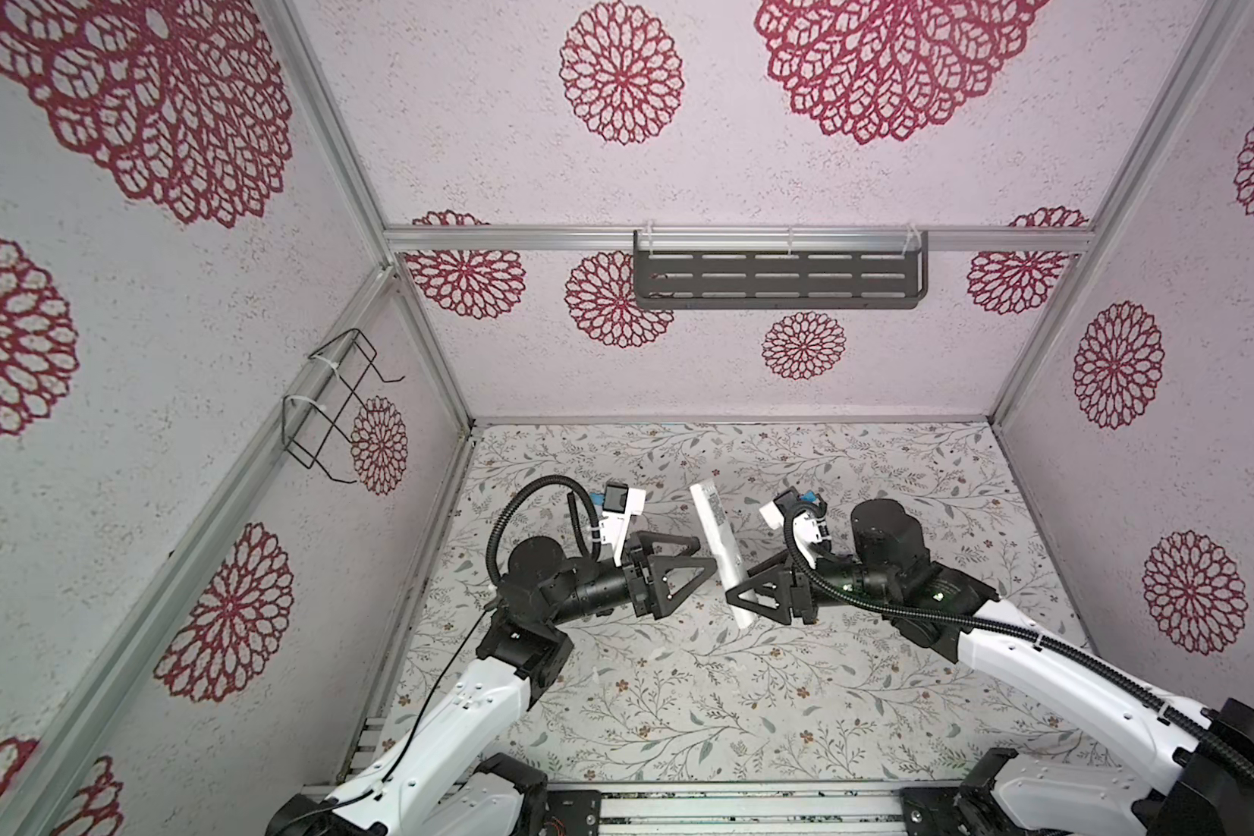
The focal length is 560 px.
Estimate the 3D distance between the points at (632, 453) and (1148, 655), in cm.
94.8
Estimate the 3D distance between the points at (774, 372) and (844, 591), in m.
0.670
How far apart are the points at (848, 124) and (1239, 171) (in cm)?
49.9
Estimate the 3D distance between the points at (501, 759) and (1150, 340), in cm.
109.6
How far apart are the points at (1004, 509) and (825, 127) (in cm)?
75.0
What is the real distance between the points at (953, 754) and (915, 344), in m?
0.748
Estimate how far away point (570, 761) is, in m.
0.805
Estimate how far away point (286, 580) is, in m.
0.756
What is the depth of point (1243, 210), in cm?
71.4
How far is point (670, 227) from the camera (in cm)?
93.2
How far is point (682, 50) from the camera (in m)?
0.760
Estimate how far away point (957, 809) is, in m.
0.752
